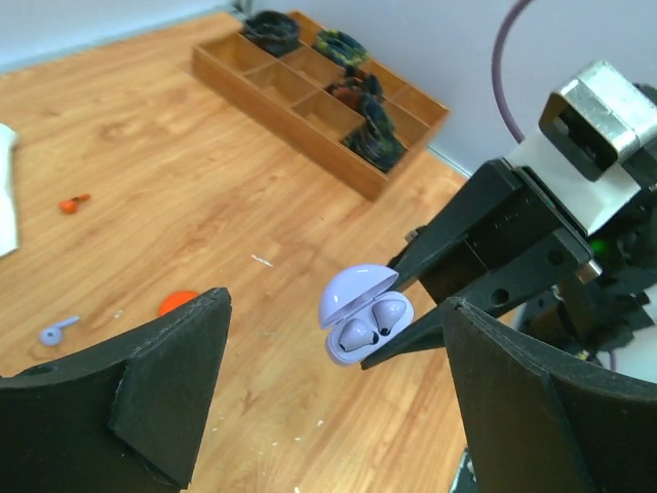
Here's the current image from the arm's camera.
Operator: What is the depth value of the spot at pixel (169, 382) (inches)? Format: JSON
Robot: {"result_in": 4}
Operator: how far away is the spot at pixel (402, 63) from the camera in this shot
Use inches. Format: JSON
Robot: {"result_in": 28}
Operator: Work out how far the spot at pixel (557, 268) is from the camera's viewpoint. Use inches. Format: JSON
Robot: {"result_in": 8}
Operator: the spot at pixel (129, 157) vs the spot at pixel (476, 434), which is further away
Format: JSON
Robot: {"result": "spot at pixel (129, 157)"}
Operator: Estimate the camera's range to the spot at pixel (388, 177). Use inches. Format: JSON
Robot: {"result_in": 21}
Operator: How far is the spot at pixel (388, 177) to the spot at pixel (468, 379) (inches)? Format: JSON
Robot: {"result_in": 18}
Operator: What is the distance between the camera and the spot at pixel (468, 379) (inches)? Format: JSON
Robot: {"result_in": 5}
